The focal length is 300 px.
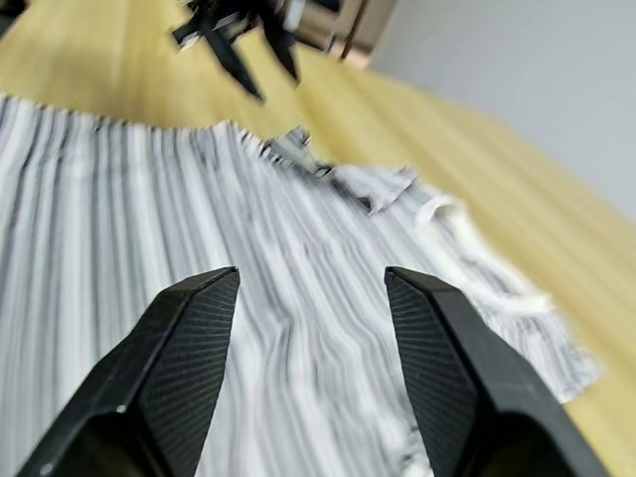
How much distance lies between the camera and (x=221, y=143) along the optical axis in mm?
323

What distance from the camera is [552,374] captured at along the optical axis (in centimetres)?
26.0

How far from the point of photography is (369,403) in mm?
176

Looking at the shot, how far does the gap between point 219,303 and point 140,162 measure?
0.759 feet

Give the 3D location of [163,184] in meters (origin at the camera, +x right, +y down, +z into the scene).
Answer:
(-0.127, -0.059, 0.252)

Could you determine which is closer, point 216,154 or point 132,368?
point 132,368

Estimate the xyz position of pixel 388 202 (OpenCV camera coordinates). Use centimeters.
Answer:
(8.4, -6.2, 35.2)

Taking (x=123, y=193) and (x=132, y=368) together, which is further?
(x=123, y=193)

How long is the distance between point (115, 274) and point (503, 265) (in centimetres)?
40.0

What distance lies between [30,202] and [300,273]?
0.187m

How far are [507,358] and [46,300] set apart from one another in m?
0.208

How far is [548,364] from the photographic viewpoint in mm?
268

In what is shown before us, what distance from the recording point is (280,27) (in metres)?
0.289

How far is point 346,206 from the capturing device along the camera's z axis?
32.4 centimetres

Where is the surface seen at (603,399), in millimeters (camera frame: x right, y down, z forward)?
(254, 128, 262)

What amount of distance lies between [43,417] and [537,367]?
0.336m

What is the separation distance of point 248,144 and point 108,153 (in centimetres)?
13.8

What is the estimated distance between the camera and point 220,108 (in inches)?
15.22

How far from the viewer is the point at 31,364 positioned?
0.138m

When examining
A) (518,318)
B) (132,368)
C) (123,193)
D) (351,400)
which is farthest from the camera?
(518,318)

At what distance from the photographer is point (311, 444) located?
15.3 centimetres

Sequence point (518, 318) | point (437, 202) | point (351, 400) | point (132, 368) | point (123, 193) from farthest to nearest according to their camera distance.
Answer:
1. point (437, 202)
2. point (518, 318)
3. point (123, 193)
4. point (351, 400)
5. point (132, 368)

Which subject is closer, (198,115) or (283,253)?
(283,253)
